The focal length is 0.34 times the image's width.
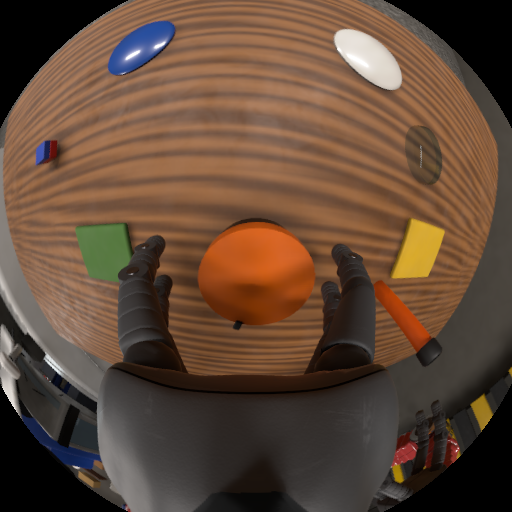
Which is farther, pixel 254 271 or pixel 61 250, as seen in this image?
pixel 61 250

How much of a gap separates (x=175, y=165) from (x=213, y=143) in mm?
45

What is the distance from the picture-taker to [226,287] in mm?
153

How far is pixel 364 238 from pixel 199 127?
0.751 feet

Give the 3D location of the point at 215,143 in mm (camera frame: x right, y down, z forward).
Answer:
(-39, -110, 140)

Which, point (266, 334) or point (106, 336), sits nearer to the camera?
point (266, 334)

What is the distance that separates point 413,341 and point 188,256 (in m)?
0.293

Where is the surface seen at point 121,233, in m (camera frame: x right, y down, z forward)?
(-0.165, -0.028, 0.165)

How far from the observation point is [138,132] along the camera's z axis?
124mm

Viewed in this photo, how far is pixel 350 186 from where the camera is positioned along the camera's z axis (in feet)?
0.530

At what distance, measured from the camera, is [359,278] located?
0.256ft

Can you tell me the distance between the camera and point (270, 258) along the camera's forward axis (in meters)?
0.142

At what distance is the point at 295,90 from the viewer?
0.375 ft

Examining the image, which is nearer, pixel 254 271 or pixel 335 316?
pixel 335 316

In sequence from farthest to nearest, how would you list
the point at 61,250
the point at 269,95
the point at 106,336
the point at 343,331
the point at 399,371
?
1. the point at 399,371
2. the point at 106,336
3. the point at 61,250
4. the point at 269,95
5. the point at 343,331

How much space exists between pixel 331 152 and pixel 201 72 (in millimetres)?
166

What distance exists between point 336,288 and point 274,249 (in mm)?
63

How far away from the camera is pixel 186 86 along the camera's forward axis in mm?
106

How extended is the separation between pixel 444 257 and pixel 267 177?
412 mm

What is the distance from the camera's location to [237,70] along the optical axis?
101mm

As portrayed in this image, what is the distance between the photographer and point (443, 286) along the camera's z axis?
25.4 centimetres

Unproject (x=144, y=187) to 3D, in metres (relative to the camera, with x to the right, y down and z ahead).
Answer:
(-0.124, -0.076, 0.154)

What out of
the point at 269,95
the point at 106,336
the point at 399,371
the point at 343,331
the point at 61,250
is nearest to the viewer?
the point at 343,331
